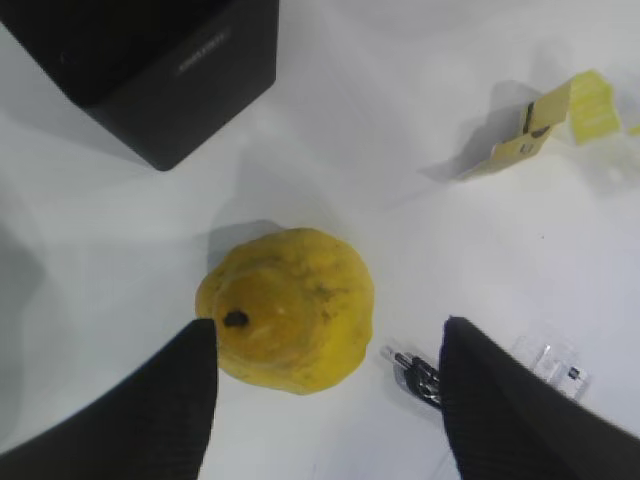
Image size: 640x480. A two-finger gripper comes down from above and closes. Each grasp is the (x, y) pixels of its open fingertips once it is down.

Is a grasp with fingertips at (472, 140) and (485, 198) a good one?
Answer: Yes

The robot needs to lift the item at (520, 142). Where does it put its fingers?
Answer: [[516, 64], [559, 166]]

